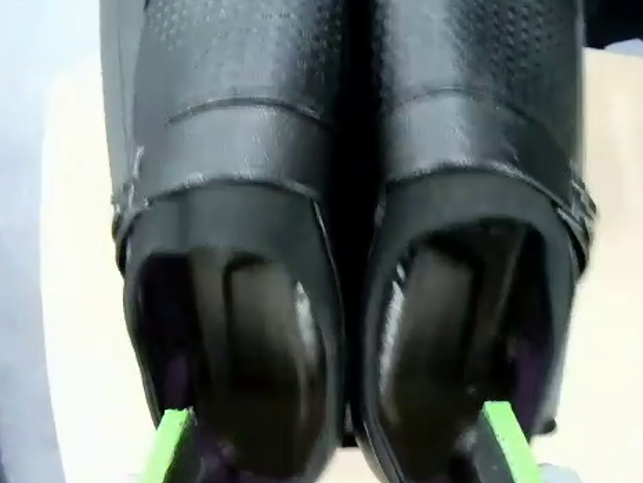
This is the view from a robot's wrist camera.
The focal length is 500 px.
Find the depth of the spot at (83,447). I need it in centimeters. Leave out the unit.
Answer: 30.9
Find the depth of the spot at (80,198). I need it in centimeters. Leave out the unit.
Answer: 31.4
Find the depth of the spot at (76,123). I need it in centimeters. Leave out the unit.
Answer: 31.5
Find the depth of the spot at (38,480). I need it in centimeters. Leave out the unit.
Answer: 128.5
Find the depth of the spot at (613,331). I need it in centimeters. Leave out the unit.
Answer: 28.8
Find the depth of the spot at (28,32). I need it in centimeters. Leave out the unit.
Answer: 131.1
